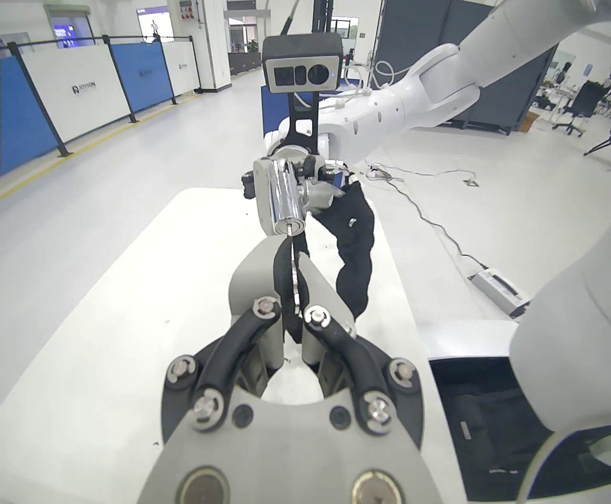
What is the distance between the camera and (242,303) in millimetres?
101

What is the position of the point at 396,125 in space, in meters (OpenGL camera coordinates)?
(0.176, 0.220, -0.376)

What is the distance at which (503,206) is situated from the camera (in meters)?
1.881

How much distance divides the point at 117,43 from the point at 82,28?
5.992ft

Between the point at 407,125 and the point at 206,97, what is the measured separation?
19.130 feet

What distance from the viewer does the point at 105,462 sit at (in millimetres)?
234

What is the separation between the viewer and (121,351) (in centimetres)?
33.4

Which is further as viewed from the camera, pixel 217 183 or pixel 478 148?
pixel 478 148

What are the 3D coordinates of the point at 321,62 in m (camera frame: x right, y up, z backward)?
(0.024, 0.158, -0.179)

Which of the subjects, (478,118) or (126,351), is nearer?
(126,351)

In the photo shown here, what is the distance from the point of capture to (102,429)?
0.849ft

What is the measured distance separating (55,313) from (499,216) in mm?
2982

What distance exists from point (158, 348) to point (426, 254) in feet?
5.018

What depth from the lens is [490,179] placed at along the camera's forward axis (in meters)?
2.259

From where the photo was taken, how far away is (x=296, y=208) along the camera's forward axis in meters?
0.157

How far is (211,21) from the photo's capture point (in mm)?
4066

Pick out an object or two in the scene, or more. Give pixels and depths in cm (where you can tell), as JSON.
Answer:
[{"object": "chrome lock", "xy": [281, 198], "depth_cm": 16.0}, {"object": "keyhole", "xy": [291, 228]}, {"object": "key", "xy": [295, 287]}, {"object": "black sleeve", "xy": [355, 258]}]

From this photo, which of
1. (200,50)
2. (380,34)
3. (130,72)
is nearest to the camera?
(380,34)
